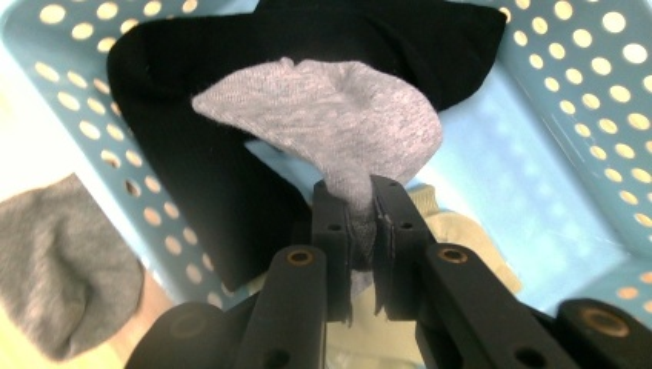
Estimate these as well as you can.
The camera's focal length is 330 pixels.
the spot at pixel (440, 191) vs the spot at pixel (214, 225) farther	spot at pixel (440, 191)
range to the spot at pixel (66, 331) (centimetres)	18
farther object (the spot at pixel (635, 143) | the spot at pixel (503, 140))	spot at pixel (503, 140)
larger camera distance the spot at pixel (17, 68) or the spot at pixel (509, 339)	spot at pixel (17, 68)
est. distance the spot at pixel (635, 143) to the spot at pixel (503, 140) (centimetres)	6
3D dist the spot at pixel (17, 68) to the spot at pixel (214, 225) (centimetres)	10
the spot at pixel (509, 339) to the spot at pixel (66, 331) dist (centimetres)	22
